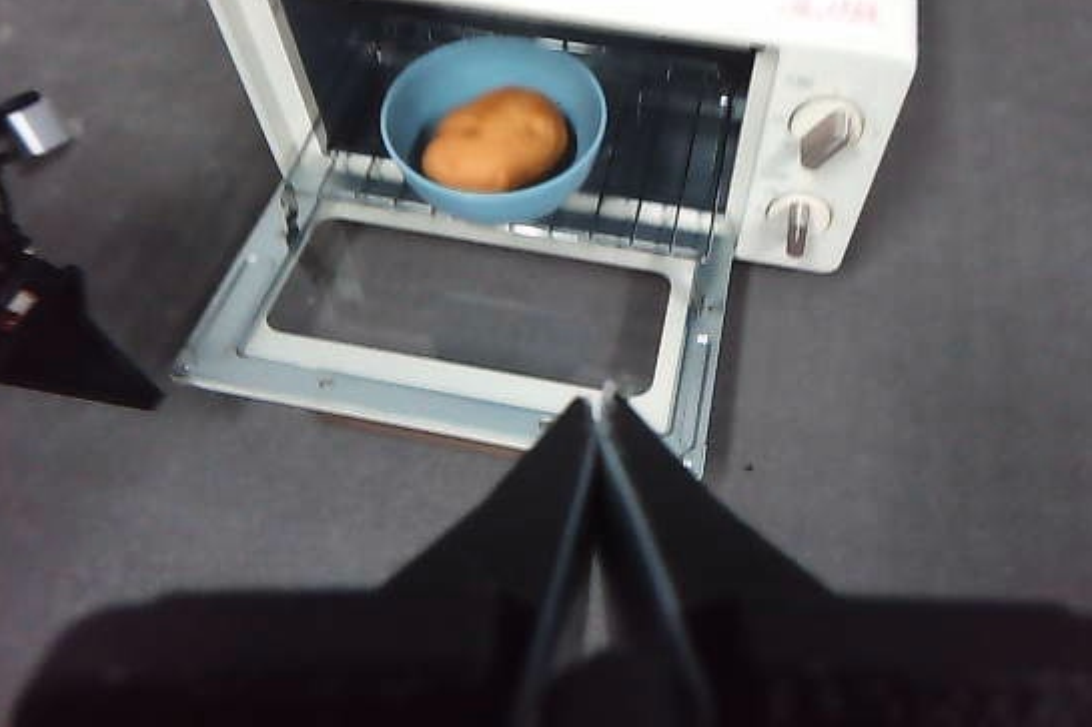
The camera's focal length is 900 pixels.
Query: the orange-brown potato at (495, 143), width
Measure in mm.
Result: 84 millimeters.
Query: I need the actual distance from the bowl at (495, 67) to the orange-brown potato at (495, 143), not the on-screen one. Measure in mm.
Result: 67 millimeters.
